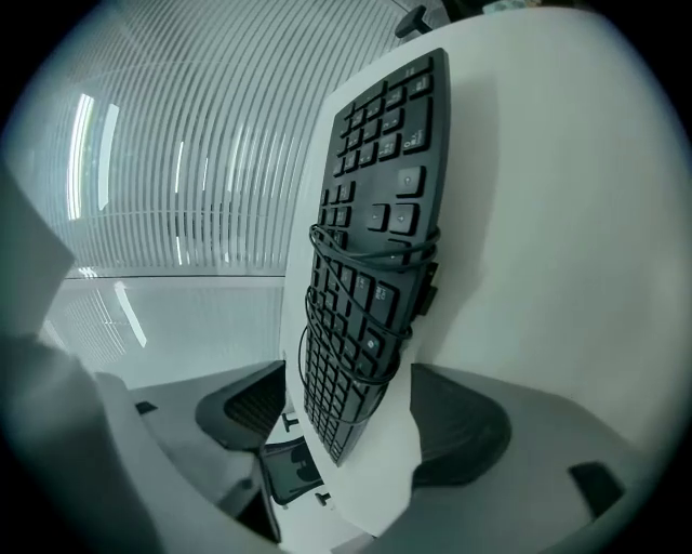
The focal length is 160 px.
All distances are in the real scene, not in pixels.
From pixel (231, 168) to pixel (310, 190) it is 201 mm.
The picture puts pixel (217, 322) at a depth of 415 mm.
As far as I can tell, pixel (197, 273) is 339 mm from the camera.
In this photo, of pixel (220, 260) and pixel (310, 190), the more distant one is pixel (220, 260).
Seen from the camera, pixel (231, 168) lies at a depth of 274 mm.
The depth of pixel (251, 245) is 384 mm.
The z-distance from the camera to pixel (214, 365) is 465 mm.
